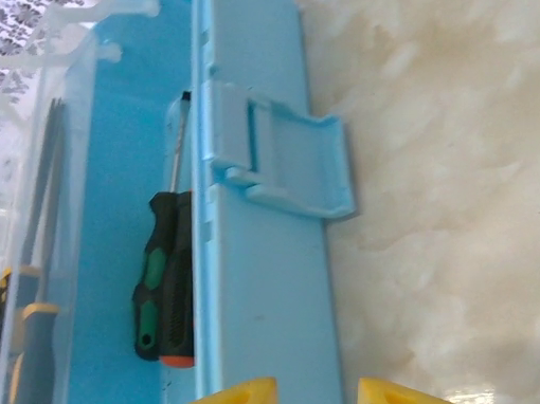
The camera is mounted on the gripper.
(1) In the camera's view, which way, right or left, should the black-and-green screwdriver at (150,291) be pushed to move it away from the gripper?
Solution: Left.
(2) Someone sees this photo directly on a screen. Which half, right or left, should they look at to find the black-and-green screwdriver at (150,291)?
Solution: Left.
